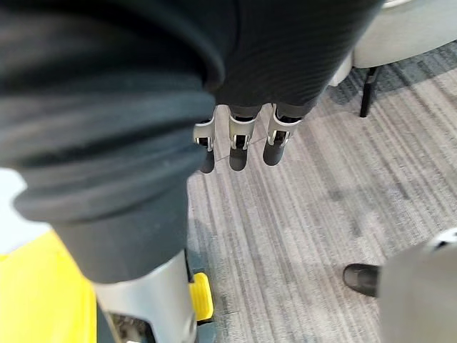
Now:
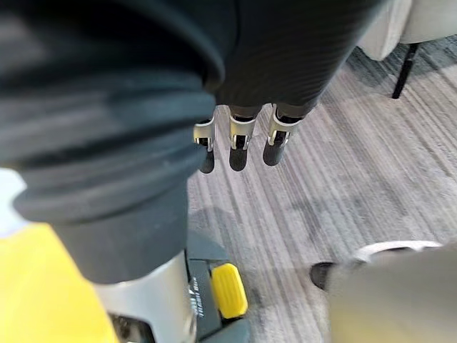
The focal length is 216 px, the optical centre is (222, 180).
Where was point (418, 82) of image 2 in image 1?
[387, 99]
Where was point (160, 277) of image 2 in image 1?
on the gripper
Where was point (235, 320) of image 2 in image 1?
[203, 323]
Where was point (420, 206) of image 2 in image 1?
[375, 228]
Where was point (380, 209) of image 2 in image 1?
[337, 229]
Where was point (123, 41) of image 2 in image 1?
on the gripper
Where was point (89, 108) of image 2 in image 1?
on the gripper
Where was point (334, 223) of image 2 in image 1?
[295, 239]
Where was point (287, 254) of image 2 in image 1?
[252, 266]
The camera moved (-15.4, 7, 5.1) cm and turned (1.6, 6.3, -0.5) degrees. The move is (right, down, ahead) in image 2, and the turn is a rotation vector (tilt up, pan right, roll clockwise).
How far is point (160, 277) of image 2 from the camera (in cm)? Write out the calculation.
In image 1: it moves with the camera, so can't triangulate
Estimated depth ~ 6.7 cm
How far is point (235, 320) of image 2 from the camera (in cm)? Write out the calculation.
In image 1: (203, 323)
Lens distortion: small
Without the rotation = (203, 323) rotated by (-1.6, -6.3, 0.5) degrees = (177, 334)
Shift in x = 177 - 235 = -58 px
Pixels from centre = 177 - 222 = -45 px
Depth = (focal length * move right - pixels from centre * move ahead) / shift = (216 * (-15.4) - (-45) * 5.1) / (-58) = (-3326.4 - (-229.5)) / (-58) = -3096.9 / (-58) = 53.4 cm
